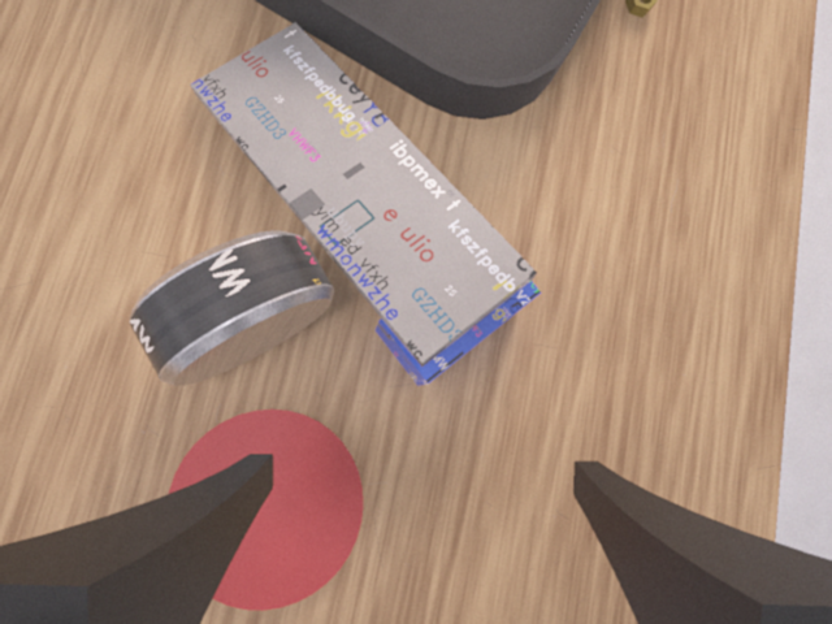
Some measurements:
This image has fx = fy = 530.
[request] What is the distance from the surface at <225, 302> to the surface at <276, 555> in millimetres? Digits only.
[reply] 140
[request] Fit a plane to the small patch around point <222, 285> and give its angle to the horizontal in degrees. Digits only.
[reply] 5
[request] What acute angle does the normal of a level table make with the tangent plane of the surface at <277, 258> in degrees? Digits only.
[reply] 52
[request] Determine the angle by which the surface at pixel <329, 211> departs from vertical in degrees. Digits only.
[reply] 77
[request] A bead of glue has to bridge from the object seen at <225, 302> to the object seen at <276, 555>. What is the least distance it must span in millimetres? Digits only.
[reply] 24
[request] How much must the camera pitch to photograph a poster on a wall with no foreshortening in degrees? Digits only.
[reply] 78
